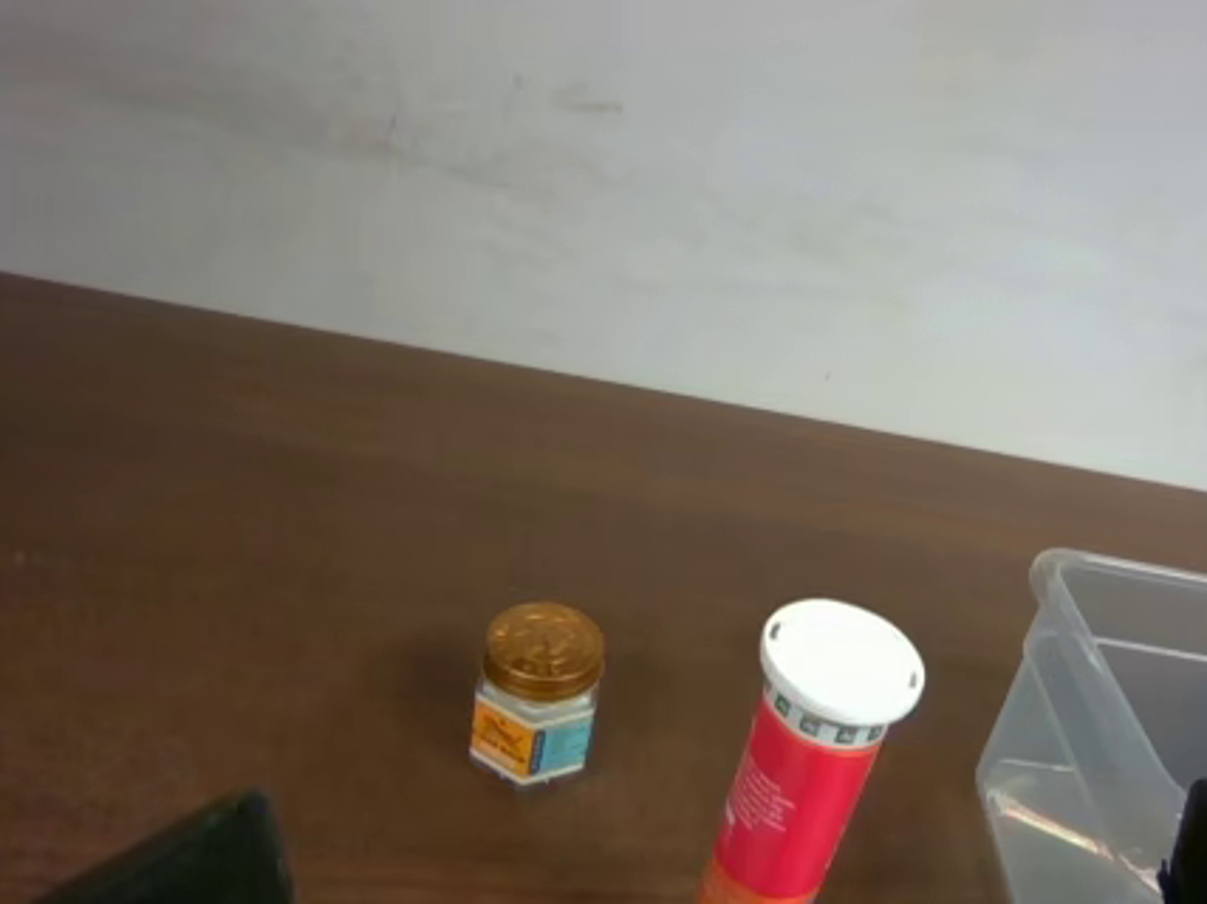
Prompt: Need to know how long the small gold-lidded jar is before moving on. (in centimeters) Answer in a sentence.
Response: The actual length of the small gold-lidded jar is close to 6.0 cm.

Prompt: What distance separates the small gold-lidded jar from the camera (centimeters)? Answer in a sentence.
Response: The small gold-lidded jar has a depth from the camera of 29.3 cm.

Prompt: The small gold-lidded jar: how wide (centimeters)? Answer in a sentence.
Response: To fit around the small gold-lidded jar, the fingers should spread 4.0 cm.

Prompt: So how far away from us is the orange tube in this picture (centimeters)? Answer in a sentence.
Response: The estimated depth of the orange tube from the camera is 18.4 cm.

